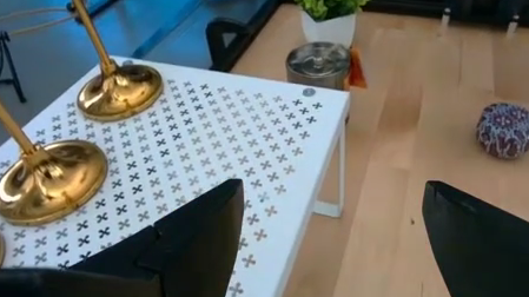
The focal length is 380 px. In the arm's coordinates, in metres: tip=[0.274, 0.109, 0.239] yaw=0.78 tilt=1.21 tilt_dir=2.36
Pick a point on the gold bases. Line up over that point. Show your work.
Gold bases: at (47, 176)
Going straight down, the gripper lands: below the picture
Gap right in the picture ≈ -0.167 m
Gap up in the picture ≈ 0.087 m
Picture right, in the arm's axes = (cos(yaw), sin(yaw)) = (cos(0.78), sin(0.78)) = (0.711, 0.703)
Picture up, in the arm's axes = (-sin(yaw), cos(yaw)) = (-0.703, 0.711)
Move = gap right × picture right + gap up × picture up = -0.167 × (0.711, 0.703) + 0.087 × (-0.703, 0.711) = (-0.180, -0.056) m
Target = tip + move = (0.274, 0.109) + (-0.180, -0.056) = (0.094, 0.053) m
Distance to move = √((-0.180)² + (-0.056)²) = 0.189 m
Already lined up (within 0.02 m)? 0.189 ≥ 0.02, so no
